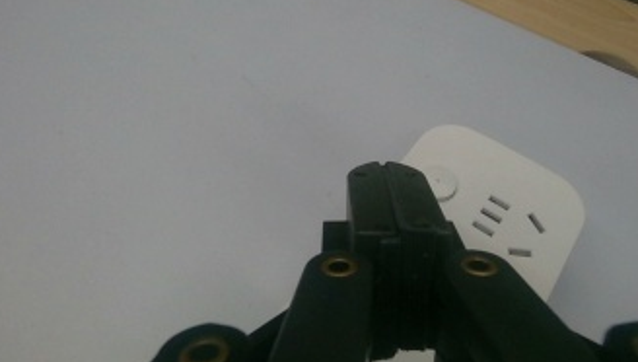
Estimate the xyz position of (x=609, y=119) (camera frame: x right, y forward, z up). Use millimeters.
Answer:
(147, 206, 31)

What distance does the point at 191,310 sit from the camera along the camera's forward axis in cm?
16.7

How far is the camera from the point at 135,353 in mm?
159

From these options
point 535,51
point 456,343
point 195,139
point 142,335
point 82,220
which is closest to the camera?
point 456,343

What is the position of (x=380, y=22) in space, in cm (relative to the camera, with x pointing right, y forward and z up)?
(3.7, 24.9, 9.5)

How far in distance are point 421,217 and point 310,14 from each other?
0.210 metres

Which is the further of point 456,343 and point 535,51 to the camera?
point 535,51

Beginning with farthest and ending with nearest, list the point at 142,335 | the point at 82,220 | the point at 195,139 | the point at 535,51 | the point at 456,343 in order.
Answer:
the point at 535,51, the point at 195,139, the point at 82,220, the point at 142,335, the point at 456,343

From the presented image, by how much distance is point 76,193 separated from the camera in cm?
19.6

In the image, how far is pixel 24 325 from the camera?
0.166 metres

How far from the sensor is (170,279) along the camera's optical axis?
0.174 metres

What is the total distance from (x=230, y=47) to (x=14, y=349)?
17.3cm

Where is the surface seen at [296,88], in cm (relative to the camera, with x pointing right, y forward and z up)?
(-1.2, 22.5, 4.9)

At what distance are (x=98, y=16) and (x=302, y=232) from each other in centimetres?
19.4

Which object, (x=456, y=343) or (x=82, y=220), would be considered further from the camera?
(x=82, y=220)

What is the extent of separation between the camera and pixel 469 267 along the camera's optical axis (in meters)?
0.070

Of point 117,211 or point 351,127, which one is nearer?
point 117,211

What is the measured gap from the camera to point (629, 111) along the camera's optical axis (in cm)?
20.8

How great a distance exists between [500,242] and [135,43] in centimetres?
22.3

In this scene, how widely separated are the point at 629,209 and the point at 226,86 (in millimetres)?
203

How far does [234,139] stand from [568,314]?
0.536ft

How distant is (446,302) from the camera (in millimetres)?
69

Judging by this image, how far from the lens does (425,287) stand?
0.247ft
